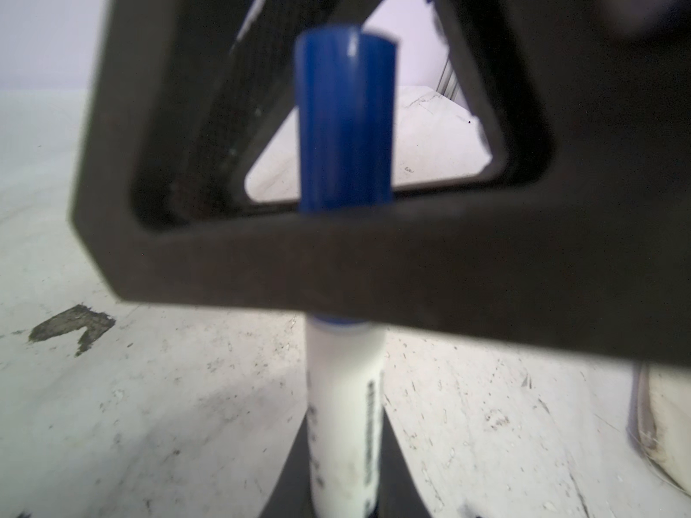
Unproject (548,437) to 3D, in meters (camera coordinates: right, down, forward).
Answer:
(0.110, 0.091, 0.158)

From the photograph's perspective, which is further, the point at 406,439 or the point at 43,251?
the point at 43,251

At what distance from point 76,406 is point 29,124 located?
0.804 ft

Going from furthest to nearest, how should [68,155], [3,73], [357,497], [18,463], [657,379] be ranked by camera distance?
[3,73]
[68,155]
[657,379]
[18,463]
[357,497]

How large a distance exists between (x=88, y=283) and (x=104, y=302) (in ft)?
0.06

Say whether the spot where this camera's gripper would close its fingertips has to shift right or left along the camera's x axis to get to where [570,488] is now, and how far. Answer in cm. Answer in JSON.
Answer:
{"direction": "right", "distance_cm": 10.9}

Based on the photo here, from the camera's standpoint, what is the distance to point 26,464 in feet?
0.36

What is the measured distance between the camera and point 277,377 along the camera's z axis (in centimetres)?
15.0

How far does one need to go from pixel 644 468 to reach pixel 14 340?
324mm

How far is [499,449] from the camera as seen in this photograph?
0.488 ft

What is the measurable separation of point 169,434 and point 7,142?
9.96 inches

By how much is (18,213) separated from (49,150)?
73 mm

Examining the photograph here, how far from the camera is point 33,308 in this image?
0.15 metres

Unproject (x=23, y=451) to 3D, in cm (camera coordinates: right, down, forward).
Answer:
(-12.2, 6.9, 11.3)

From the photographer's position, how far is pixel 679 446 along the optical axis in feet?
0.53

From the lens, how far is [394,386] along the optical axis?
0.16m

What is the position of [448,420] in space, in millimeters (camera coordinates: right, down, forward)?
(54, 79, 153)

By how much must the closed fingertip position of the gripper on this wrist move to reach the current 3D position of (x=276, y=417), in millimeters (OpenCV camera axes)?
(-34, 20, 42)

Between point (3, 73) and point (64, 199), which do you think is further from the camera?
point (3, 73)

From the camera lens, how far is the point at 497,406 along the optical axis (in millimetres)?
164

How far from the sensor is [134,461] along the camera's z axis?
0.385 ft

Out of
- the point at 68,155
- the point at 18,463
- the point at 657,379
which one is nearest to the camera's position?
the point at 18,463

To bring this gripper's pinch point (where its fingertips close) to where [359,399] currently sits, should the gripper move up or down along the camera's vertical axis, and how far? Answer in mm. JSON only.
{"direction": "up", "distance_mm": 27}

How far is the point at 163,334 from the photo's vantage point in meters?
0.15

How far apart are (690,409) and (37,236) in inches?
16.16

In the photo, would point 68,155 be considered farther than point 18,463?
Yes

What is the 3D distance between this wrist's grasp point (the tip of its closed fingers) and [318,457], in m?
0.05
